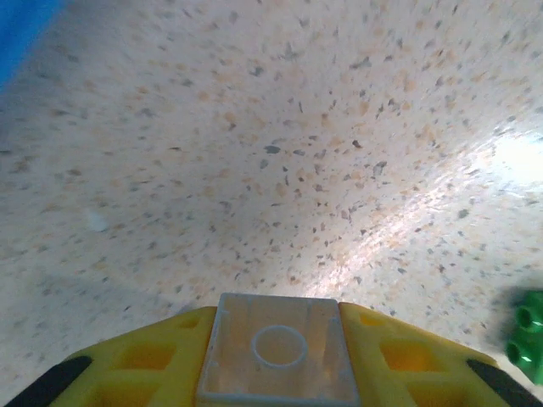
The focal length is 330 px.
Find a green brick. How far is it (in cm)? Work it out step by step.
Pixel: (528, 335)
Edge pixels: (523, 291), (523, 371)
Apparent size = 371 - 291 = 80 px
Real size ≈ 3.0 cm
Depth = focal length × real size / apparent size = 330 × 3.0 / 80 = 12.4 cm
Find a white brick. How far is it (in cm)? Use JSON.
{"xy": [279, 349], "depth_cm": 7.7}
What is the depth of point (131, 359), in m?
0.07
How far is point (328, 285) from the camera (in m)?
0.13
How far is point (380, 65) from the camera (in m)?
0.11
